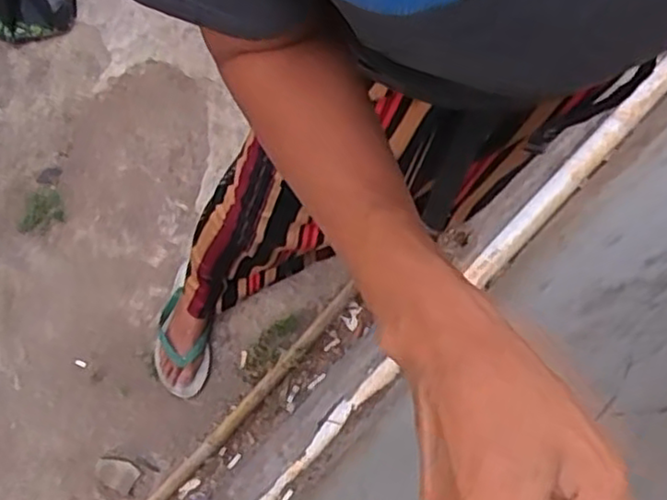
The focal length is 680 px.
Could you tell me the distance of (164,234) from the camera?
51.65 inches

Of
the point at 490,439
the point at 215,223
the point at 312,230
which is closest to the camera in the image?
the point at 490,439

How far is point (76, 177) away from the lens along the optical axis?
1.306 meters

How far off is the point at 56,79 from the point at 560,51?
1.212 meters

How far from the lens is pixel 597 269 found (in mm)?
844

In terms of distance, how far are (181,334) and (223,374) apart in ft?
0.395

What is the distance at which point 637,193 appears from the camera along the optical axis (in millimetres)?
1000

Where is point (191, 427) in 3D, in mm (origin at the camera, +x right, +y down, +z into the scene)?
(-263, 321, 1238)

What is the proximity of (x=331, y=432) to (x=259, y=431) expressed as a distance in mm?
132

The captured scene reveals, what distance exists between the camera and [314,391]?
123.7cm

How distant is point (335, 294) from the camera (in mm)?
1282

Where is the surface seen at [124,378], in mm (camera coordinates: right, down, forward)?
(-395, 241, 1255)

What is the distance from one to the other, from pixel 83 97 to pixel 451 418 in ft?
4.132

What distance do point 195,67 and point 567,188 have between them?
2.503 feet

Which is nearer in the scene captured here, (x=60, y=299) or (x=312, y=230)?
(x=312, y=230)

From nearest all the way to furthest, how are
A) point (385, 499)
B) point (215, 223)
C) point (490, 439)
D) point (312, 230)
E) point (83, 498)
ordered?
1. point (490, 439)
2. point (385, 499)
3. point (312, 230)
4. point (215, 223)
5. point (83, 498)

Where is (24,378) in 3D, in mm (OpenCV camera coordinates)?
(-586, 244, 1242)

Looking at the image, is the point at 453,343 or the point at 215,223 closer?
the point at 453,343

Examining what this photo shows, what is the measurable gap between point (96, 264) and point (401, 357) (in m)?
1.101

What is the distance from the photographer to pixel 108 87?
1.339 metres

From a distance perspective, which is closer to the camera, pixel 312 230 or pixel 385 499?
pixel 385 499

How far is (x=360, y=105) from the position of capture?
34.6 cm

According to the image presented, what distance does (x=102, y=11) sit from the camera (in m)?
1.371
